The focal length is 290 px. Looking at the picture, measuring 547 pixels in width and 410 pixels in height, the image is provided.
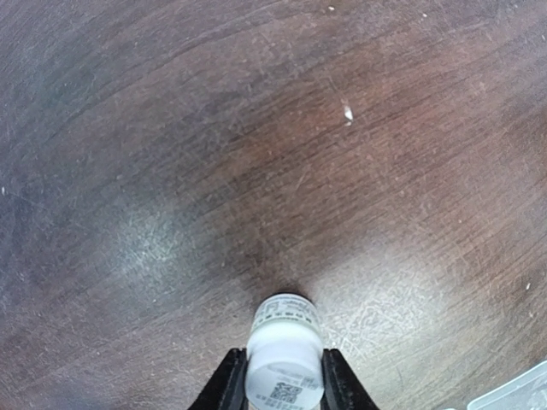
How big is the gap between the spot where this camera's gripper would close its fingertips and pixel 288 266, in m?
0.044

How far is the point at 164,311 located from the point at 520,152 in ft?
0.678

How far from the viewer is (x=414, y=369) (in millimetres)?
133

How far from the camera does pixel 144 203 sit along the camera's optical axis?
12.1 centimetres

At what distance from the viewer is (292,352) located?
8.1 centimetres

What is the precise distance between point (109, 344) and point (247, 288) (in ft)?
0.296

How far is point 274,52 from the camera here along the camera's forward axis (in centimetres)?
11.3

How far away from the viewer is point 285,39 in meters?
0.112

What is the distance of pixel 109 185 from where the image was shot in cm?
12.0

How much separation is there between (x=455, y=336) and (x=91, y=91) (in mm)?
233

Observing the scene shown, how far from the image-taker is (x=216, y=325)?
0.421 ft

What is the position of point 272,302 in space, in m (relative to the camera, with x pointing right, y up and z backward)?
(-0.004, -0.037, -0.117)

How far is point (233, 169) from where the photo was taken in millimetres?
119

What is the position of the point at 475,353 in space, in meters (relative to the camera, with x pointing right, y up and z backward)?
(0.118, -0.085, -0.133)

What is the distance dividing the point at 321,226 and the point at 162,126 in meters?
0.083

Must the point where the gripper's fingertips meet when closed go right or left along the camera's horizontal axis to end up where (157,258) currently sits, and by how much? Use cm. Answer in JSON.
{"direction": "left", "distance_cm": 5.8}

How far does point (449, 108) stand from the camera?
0.116 m

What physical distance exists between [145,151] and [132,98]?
27 mm

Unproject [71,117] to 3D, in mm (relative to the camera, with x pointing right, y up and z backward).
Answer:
(-108, 49, -115)

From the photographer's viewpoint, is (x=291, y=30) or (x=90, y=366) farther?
(x=90, y=366)

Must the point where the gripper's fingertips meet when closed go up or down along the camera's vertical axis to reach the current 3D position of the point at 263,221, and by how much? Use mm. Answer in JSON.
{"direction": "up", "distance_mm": 49}

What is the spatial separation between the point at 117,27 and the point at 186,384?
7.60 inches

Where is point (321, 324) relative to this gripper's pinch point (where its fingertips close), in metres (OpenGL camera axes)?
(0.018, 0.001, -0.036)
